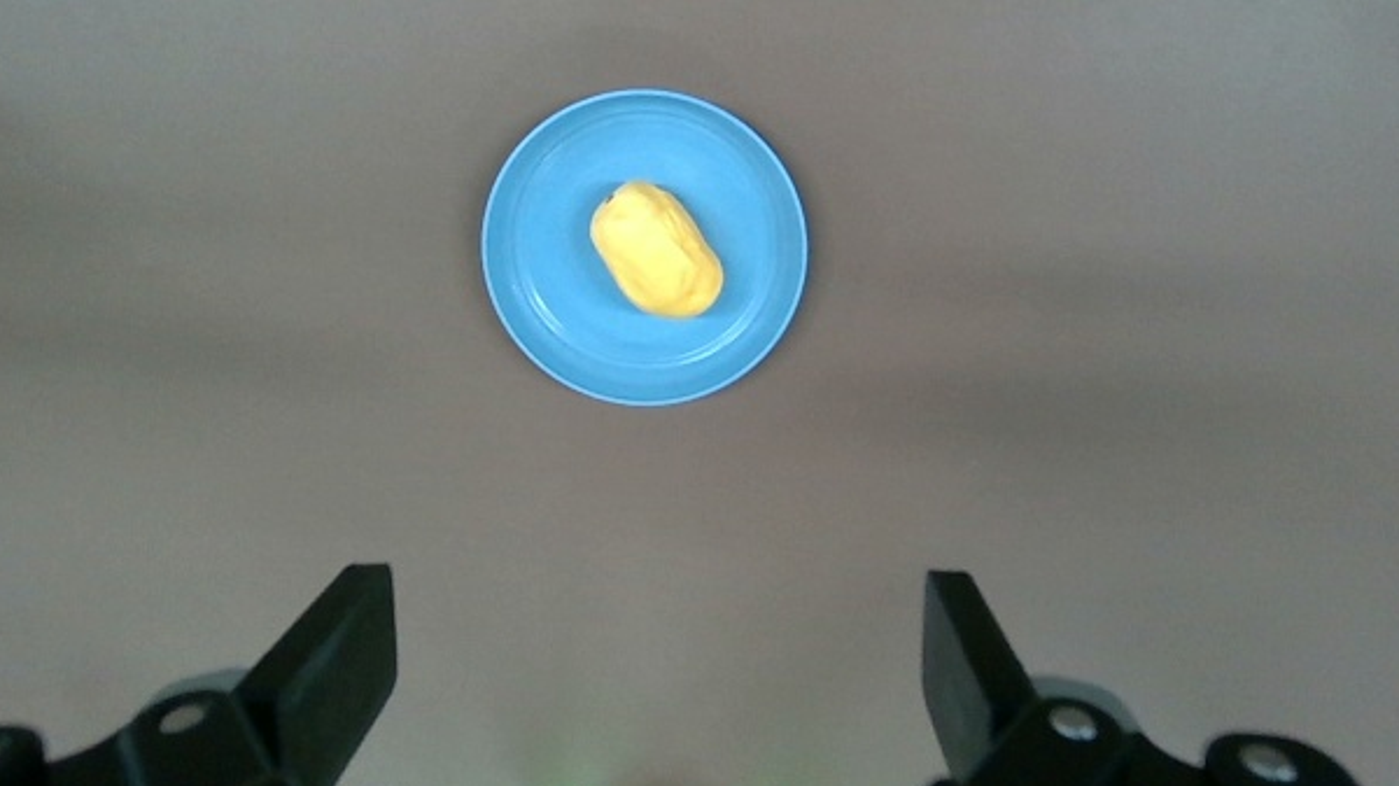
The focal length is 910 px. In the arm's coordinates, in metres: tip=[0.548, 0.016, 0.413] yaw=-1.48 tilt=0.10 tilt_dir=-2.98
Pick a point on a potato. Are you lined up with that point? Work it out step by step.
Potato: pixel (656, 253)
Where the gripper would land: (696, 222)
Gap right in the picture ≈ -0.023 m
Gap up in the picture ≈ -0.013 m
Picture right, in the arm's axes = (cos(yaw), sin(yaw)) = (cos(-1.48), sin(-1.48)) = (0.091, -0.996)
Picture up, in the arm's axes = (-sin(yaw), cos(yaw)) = (0.996, 0.091)
Move = gap right × picture right + gap up × picture up = -0.023 × (0.091, -0.996) + (-0.013) × (0.996, 0.091) = (-0.015, 0.022) m
New position = tip + move = (0.548, 0.016) + (-0.015, 0.022) = (0.533, 0.038) m
Distance to move = √((-0.015)² + 0.022²) = 0.027 m
Lined up (within 0.02 m)? 0.027 ≥ 0.02, so no
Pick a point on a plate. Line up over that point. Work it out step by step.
Plate: pixel (563, 306)
Where the gripper would land: (696, 222)
Gap right in the picture ≈ -0.086 m
Gap up in the picture ≈ -0.056 m
Picture right, in the arm's axes = (cos(yaw), sin(yaw)) = (cos(-1.48), sin(-1.48)) = (0.091, -0.996)
Picture up, in the arm's axes = (-sin(yaw), cos(yaw)) = (0.996, 0.091)
Move = gap right × picture right + gap up × picture up = -0.086 × (0.091, -0.996) + (-0.056) × (0.996, 0.091) = (-0.064, 0.081) m
New position = tip + move = (0.548, 0.016) + (-0.064, 0.081) = (0.484, 0.097) m
Distance to move = √((-0.064)² + 0.081²) = 0.103 m
Lined up to begin with (within 0.02 m)? 0.103 ≥ 0.02, so no
